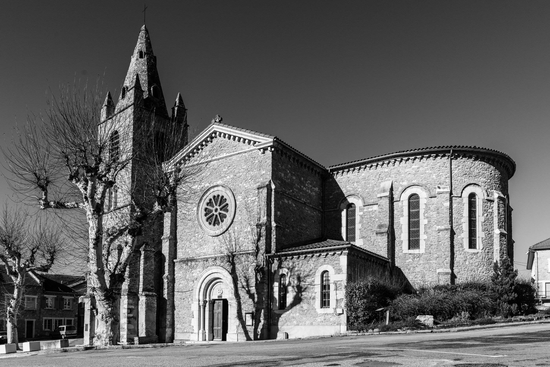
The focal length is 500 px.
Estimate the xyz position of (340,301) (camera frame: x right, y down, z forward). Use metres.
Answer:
(3.02, 5.43, 23.22)

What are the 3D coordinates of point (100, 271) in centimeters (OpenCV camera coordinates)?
(-673, 340, 1942)

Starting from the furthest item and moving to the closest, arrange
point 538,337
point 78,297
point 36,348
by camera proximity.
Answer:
point 78,297 → point 36,348 → point 538,337

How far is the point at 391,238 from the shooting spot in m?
28.4

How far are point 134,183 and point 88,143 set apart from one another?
732 centimetres

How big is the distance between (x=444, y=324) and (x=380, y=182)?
10.1 metres

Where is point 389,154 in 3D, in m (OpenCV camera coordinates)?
(6.60, -1.67, 28.92)

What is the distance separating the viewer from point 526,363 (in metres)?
8.17

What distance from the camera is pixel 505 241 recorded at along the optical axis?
2755 centimetres

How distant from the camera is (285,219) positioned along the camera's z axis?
88.4ft

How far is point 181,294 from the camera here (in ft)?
94.8

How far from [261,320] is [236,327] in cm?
169

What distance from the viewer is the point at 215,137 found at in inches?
1167

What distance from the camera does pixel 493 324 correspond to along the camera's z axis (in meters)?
21.0

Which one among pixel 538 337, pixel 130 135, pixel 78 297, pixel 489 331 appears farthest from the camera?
pixel 78 297

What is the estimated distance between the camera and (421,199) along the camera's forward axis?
28.3 meters

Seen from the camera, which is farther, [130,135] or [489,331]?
[130,135]

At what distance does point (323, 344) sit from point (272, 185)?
11.5 meters

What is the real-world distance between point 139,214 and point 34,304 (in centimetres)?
3652

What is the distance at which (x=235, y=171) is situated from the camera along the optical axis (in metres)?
28.3

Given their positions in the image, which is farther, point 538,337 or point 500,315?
point 500,315

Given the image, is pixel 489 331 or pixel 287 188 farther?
pixel 287 188

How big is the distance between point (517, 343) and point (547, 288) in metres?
32.5
